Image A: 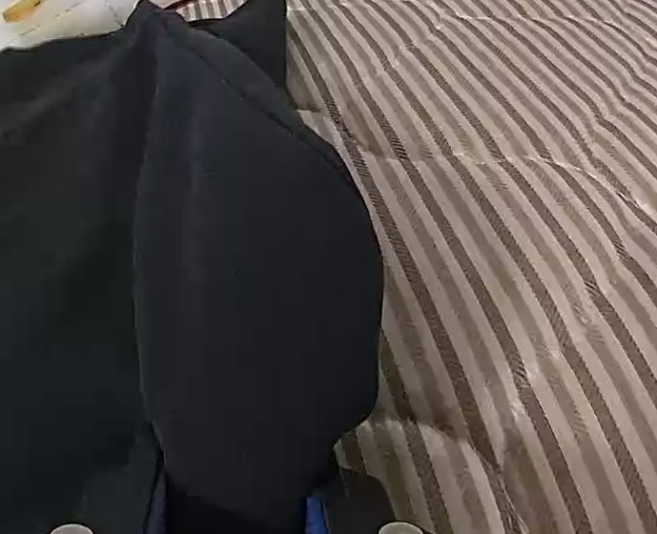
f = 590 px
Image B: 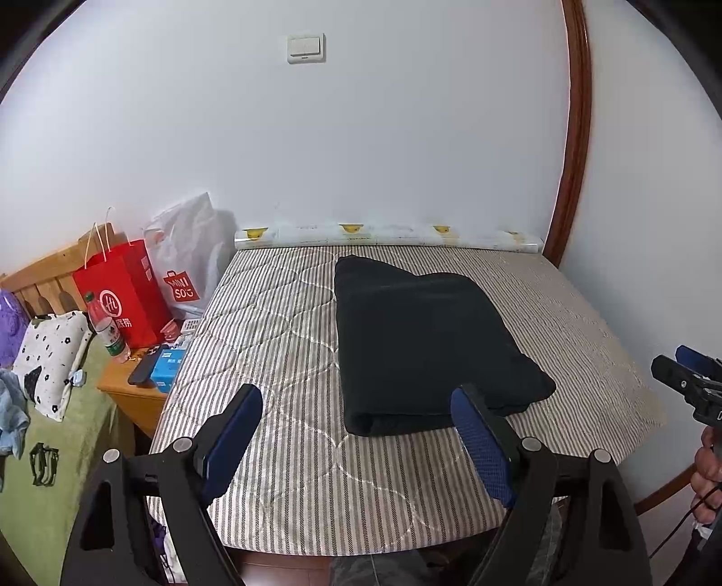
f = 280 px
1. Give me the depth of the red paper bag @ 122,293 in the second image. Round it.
51 centimetres
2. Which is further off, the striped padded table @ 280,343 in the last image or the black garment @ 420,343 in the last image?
the striped padded table
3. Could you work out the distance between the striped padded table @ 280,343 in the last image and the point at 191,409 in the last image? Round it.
18 centimetres
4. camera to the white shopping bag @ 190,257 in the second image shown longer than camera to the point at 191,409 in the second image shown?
yes
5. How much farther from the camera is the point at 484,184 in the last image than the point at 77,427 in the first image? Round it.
53 centimetres
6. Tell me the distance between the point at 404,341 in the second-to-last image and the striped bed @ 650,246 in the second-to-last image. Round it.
8 centimetres
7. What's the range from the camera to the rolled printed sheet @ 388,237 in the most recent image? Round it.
68 centimetres
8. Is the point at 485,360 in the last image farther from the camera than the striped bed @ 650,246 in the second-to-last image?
yes
